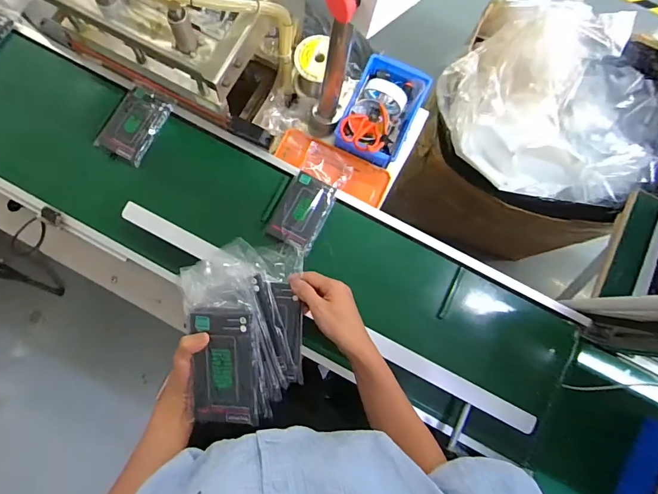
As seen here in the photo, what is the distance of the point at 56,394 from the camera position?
131.8 centimetres

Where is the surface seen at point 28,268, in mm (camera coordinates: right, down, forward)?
(-1051, 74, 1314)

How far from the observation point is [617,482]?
70.0 cm

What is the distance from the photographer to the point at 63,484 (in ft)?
4.12

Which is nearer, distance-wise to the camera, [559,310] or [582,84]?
[559,310]

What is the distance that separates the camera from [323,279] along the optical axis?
1.748 ft

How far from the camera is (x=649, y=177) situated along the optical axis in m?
1.04

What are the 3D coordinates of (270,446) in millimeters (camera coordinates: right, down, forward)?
(-61, 200, 404)

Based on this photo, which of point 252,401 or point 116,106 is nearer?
point 252,401

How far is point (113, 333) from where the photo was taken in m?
1.38

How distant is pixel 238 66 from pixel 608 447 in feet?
2.72

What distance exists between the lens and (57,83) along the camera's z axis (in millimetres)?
736

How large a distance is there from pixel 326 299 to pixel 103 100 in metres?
0.60

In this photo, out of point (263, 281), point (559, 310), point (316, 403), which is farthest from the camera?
point (559, 310)

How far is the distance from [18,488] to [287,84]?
4.891 feet

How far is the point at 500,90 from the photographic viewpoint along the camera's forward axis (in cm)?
104.7

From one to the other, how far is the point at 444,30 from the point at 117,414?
7.343 ft

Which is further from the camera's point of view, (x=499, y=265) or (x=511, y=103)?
(x=499, y=265)

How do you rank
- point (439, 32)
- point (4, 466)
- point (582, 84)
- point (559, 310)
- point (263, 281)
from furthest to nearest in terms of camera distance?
point (439, 32), point (4, 466), point (582, 84), point (559, 310), point (263, 281)

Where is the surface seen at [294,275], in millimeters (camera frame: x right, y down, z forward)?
(-48, 38, 541)

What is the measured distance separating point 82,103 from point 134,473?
2.172ft

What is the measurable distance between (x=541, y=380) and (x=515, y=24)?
2.652 ft

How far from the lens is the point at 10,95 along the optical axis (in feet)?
2.38
